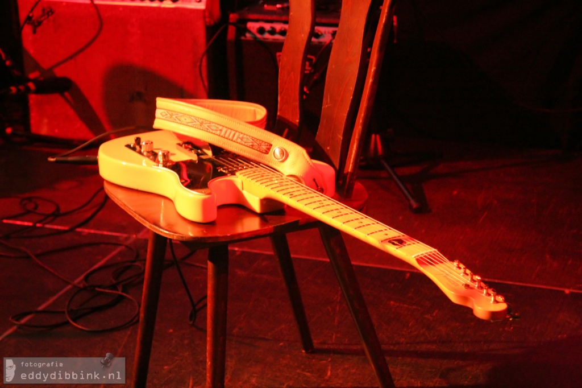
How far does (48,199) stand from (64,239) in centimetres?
37

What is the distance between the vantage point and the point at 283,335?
134 cm

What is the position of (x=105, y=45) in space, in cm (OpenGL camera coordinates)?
(-81, 65, -255)

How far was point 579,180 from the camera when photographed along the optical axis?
2.34 m

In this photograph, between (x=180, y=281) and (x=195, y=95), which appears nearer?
(x=180, y=281)

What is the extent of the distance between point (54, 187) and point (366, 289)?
1330 millimetres

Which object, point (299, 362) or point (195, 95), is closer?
point (299, 362)

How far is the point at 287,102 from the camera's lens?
42.1 inches

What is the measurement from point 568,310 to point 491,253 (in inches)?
13.3

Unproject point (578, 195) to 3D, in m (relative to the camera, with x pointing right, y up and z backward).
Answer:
(1.08, -0.01, -2.19)

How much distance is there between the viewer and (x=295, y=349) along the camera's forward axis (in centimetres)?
129

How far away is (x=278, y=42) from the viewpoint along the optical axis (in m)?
2.50

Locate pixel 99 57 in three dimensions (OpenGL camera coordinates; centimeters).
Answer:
(-85, 60, -258)

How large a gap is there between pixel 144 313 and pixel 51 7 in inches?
79.4

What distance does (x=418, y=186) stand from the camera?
2287 millimetres

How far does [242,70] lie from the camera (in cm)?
265

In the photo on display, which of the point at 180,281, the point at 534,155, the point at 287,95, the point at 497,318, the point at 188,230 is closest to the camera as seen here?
the point at 497,318

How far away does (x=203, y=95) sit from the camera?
253cm

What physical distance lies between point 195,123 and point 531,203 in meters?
1.62

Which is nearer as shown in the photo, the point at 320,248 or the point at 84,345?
the point at 84,345

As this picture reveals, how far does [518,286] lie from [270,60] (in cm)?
150

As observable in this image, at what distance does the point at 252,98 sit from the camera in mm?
2711

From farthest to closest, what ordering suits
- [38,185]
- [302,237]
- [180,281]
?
[38,185], [302,237], [180,281]
